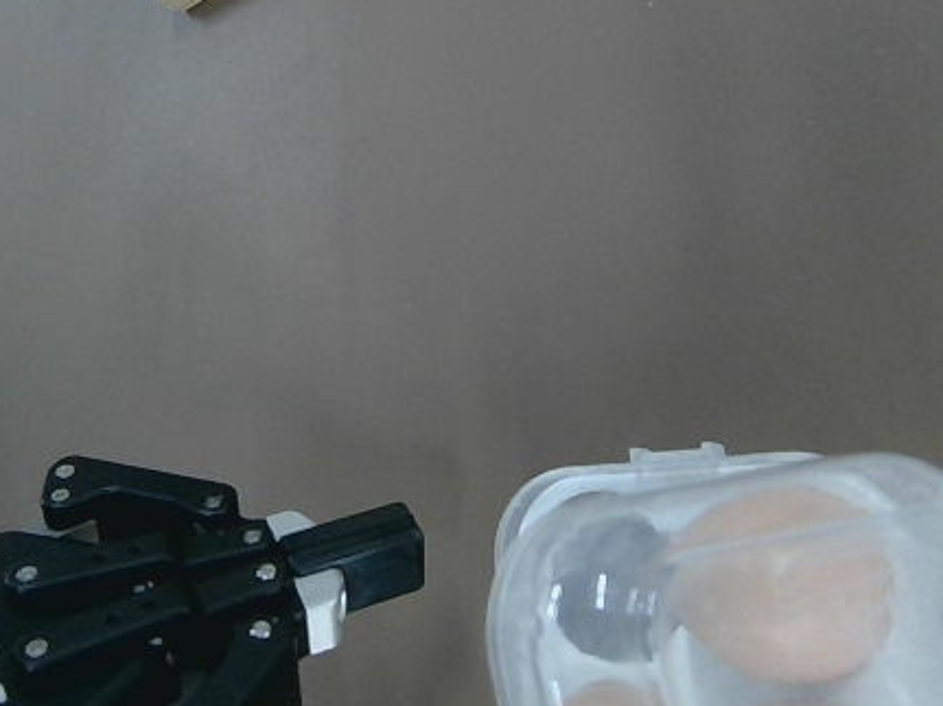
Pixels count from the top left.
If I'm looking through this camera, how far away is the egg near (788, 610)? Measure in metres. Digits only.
0.205
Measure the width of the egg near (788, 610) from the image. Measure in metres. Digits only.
0.043
